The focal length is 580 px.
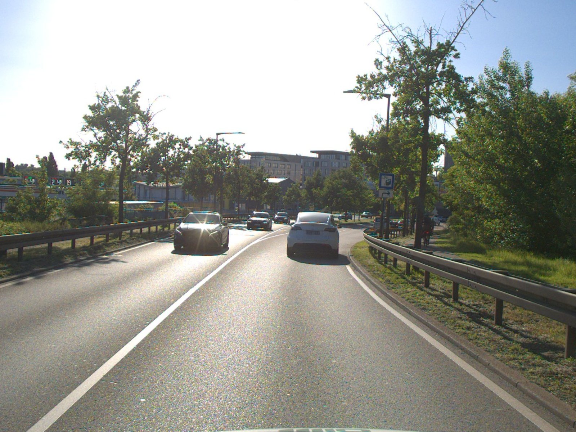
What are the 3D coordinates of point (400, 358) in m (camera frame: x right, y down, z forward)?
(1.24, 1.50, 6.40)

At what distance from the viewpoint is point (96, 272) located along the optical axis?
1410cm

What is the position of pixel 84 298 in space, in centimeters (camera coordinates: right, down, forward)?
(-349, 136, 1003)

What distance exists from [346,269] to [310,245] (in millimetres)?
3608

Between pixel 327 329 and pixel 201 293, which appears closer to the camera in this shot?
pixel 327 329

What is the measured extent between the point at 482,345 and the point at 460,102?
9866 mm

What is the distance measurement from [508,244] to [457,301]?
15551 millimetres

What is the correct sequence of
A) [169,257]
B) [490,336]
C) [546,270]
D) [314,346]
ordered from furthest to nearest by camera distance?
[169,257] > [546,270] > [490,336] > [314,346]

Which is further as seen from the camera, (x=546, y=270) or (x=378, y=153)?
(x=378, y=153)

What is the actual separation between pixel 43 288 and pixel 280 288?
4.67m

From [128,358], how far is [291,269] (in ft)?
33.9

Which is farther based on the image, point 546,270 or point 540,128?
point 540,128

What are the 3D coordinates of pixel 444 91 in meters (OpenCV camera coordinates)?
(4.19, -3.20, 15.55)

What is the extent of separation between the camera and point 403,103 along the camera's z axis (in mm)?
14742

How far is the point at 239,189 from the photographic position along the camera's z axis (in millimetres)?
77119

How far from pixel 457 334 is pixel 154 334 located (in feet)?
12.6

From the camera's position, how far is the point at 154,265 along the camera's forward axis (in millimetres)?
16106

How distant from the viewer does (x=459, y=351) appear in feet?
22.4

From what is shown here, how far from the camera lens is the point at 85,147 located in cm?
2621

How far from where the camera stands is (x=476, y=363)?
623 cm

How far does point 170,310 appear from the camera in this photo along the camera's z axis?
9.09 meters

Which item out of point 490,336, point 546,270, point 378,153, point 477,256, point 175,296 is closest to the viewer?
point 490,336

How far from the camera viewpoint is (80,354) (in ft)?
20.7
